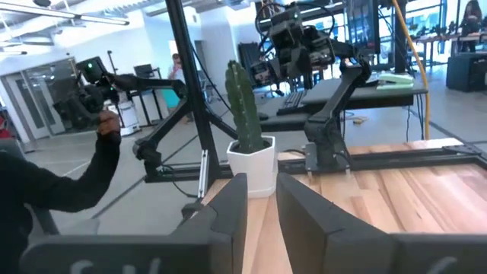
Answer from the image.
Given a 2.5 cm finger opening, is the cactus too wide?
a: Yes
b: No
a

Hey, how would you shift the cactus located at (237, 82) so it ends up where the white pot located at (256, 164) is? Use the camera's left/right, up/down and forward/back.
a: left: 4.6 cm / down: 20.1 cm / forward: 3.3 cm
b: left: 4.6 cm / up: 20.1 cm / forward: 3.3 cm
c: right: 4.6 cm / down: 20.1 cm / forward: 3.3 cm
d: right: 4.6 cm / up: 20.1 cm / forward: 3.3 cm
c

